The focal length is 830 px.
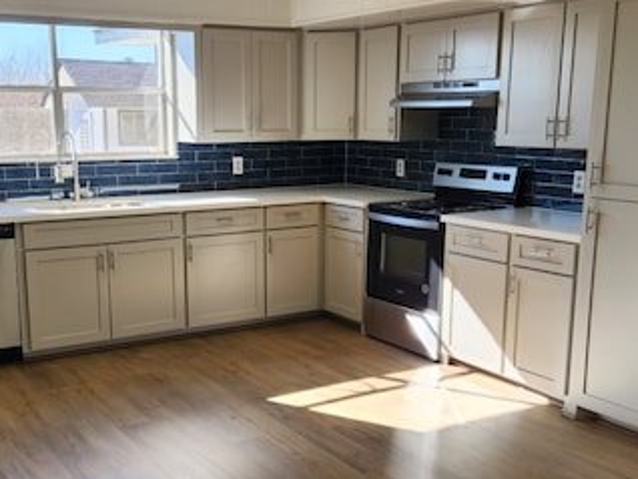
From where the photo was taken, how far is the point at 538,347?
14.0 ft

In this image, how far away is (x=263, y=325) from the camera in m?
5.72

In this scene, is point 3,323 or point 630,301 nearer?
point 630,301

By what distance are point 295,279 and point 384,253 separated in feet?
2.60

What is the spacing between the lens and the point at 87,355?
16.4ft

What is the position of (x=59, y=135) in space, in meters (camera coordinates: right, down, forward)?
(-1.68, -0.67, 5.30)

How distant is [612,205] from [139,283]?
9.28 ft

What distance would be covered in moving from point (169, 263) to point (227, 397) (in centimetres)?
126

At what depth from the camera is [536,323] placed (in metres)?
4.25

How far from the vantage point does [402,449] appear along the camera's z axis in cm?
365

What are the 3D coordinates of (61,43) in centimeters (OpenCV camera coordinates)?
(-164, -124, 526)

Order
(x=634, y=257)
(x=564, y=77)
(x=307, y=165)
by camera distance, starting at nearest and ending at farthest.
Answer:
(x=634, y=257), (x=564, y=77), (x=307, y=165)

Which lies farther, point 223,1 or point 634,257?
point 223,1

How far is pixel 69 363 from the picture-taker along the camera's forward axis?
4.85 meters

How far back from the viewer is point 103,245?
16.3ft

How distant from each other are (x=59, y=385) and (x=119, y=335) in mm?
712

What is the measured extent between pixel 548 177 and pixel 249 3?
7.60 ft

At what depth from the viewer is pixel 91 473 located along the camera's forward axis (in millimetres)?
3362

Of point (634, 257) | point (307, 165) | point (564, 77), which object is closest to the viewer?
point (634, 257)

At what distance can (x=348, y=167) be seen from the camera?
663 cm

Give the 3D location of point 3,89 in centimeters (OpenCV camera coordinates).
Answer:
(-196, -93, 510)

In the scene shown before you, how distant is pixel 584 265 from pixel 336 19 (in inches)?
96.8

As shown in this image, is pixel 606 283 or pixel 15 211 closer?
pixel 606 283
